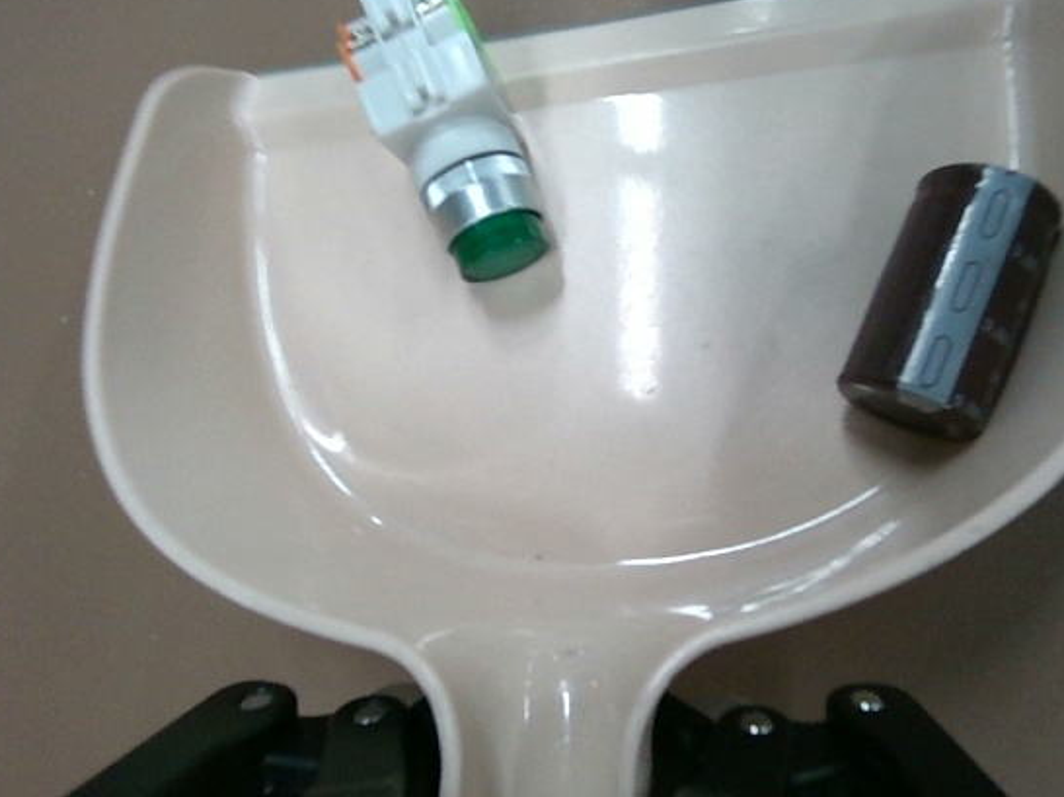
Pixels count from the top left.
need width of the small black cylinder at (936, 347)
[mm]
about 32 mm
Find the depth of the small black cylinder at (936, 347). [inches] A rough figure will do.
about 6 in
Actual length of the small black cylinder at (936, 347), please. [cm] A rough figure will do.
about 6 cm
